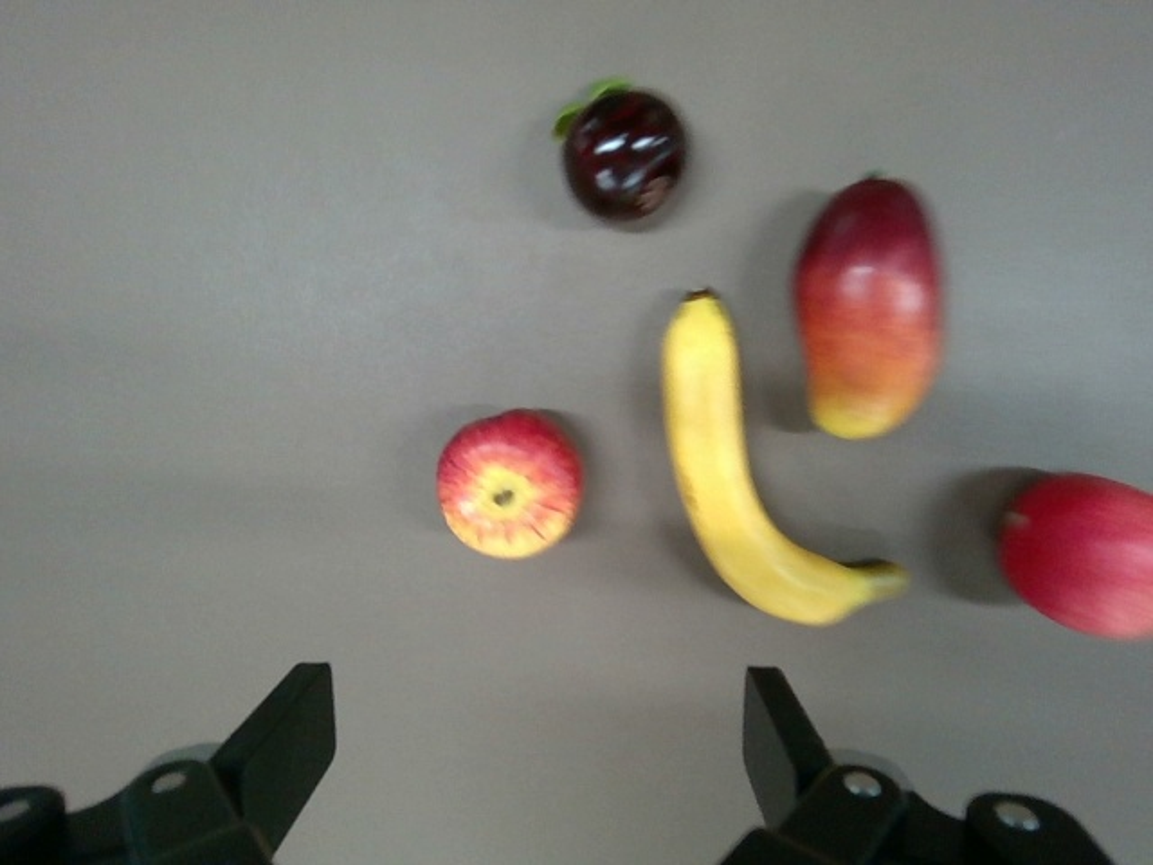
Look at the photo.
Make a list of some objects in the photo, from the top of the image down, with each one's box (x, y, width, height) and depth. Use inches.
1. red yellow apple: [794, 177, 148, 261]; 12.1 in
2. yellow banana: [663, 290, 245, 335]; 14.0 in
3. red yellow apple: [436, 409, 148, 150]; 12.9 in
4. red yellow apple: [998, 474, 155, 166]; 12.4 in

